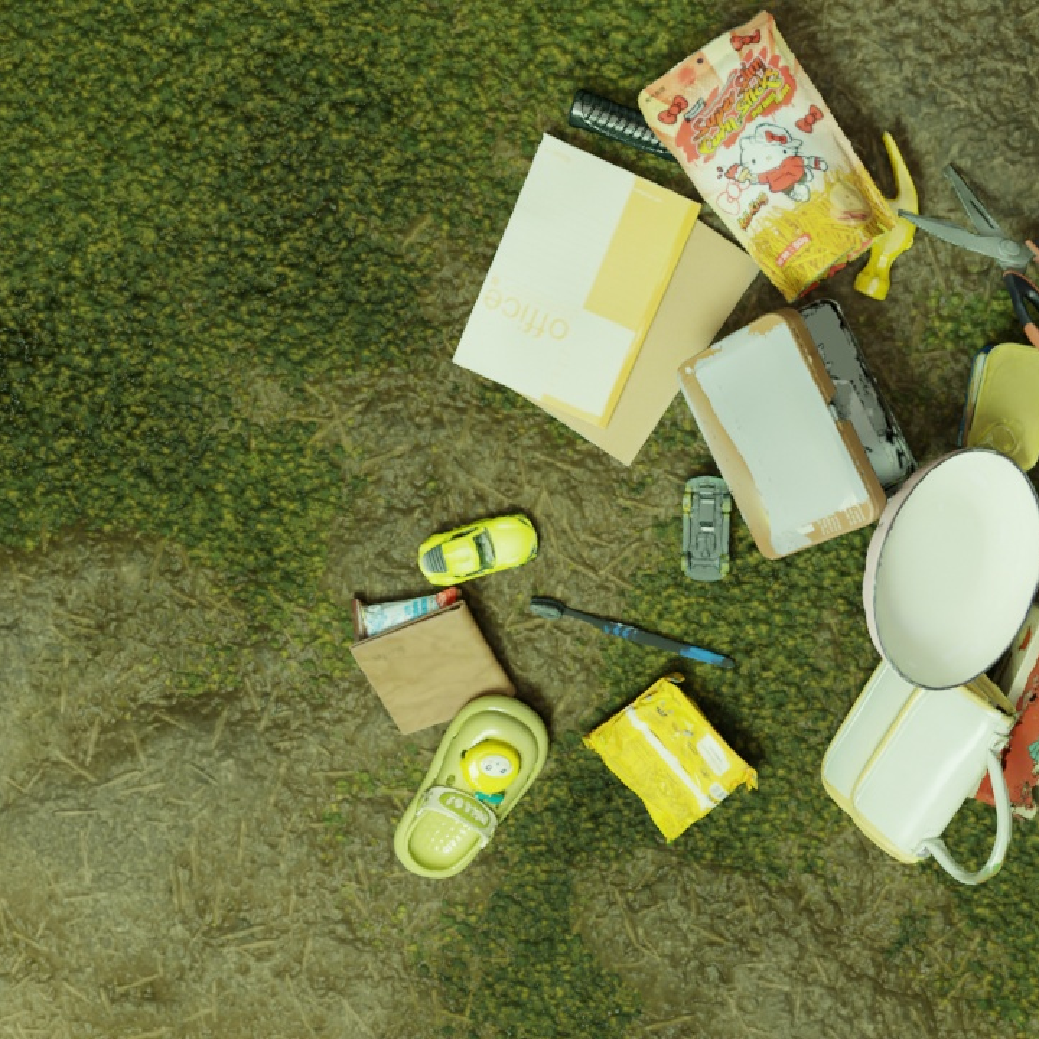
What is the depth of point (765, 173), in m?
1.012
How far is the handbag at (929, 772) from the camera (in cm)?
108.4
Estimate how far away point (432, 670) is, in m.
1.151
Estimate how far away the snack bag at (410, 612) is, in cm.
116.3
